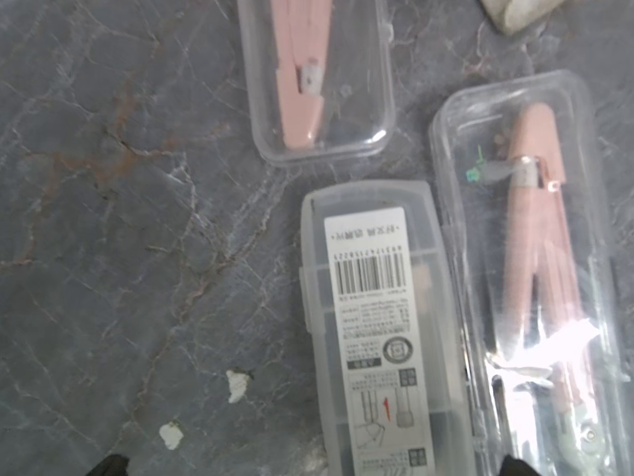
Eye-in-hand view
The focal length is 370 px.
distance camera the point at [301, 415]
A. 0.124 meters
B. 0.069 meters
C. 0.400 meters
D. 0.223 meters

A. 0.124 meters

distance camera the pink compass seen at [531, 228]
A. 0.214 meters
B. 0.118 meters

B. 0.118 meters

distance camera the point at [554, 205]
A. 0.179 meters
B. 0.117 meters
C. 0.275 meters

B. 0.117 meters

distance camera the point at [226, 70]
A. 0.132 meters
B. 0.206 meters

A. 0.132 meters

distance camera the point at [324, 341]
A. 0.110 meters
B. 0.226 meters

A. 0.110 meters

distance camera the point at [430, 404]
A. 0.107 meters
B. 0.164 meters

A. 0.107 meters

